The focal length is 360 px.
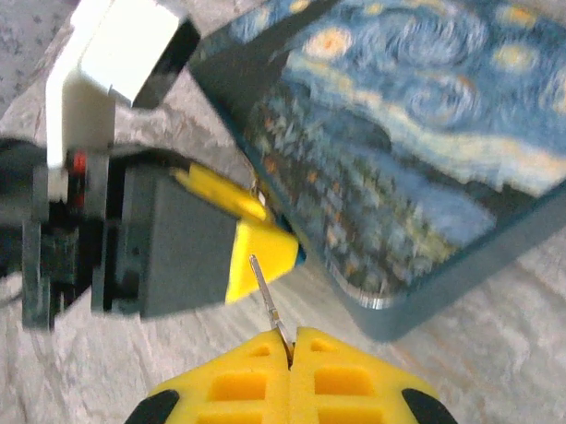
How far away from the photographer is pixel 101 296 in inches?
5.64

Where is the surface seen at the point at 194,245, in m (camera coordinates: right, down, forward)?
(-0.034, 0.013, 0.138)

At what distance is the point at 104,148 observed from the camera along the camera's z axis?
0.505ft

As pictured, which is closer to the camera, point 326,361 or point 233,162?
point 326,361

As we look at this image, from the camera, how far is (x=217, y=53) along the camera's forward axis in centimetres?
21.2

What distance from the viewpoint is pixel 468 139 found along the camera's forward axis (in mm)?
134

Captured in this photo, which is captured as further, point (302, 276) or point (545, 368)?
point (302, 276)

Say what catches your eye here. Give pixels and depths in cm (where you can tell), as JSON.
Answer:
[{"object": "starry box", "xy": [404, 131], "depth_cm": 14.6}, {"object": "key", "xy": [264, 292]}]

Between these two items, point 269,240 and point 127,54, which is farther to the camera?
point 269,240

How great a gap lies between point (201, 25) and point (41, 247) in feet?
1.111

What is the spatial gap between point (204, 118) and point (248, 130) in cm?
16.3

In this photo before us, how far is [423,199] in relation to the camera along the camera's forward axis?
13.3 centimetres

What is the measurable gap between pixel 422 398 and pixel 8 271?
17.3cm

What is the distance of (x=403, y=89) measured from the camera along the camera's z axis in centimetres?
15.4

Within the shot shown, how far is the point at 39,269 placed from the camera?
0.403 ft

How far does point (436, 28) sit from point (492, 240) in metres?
0.099

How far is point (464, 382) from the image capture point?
0.170 metres

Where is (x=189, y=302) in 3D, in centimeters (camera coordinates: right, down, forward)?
(-3.7, 3.6, 14.4)
